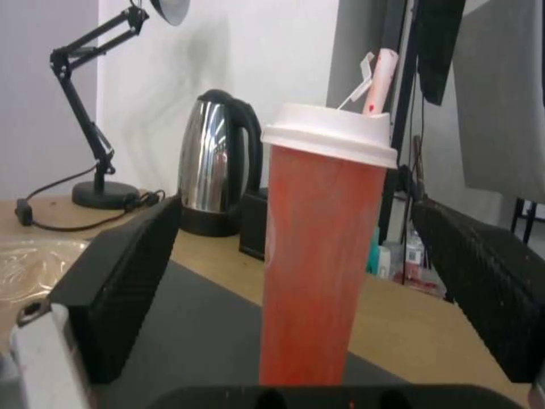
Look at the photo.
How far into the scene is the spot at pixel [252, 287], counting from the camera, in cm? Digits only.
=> 43.7
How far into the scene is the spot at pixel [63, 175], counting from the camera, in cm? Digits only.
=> 94.6
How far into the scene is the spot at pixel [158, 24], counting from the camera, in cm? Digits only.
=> 82.0
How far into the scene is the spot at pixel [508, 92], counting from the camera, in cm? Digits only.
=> 111.9
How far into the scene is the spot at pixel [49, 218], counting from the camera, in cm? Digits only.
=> 53.6
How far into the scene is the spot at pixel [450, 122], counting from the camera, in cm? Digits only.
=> 216.5
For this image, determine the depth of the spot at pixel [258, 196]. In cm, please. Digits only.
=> 52.4
